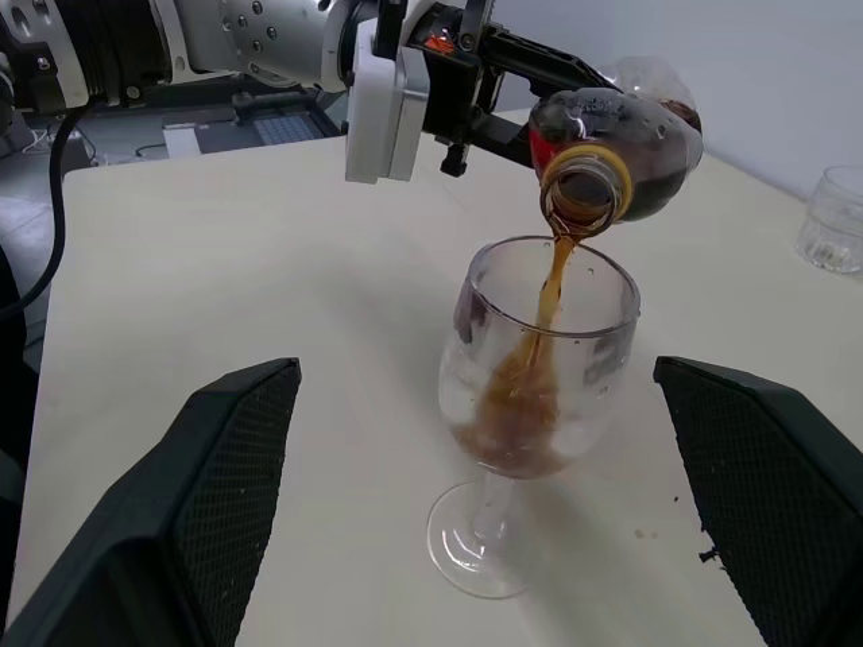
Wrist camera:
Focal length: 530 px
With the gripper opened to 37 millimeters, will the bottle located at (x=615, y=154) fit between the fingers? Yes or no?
No

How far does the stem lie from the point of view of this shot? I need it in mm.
290 millimeters

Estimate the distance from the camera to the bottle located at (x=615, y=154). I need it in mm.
180 millimeters

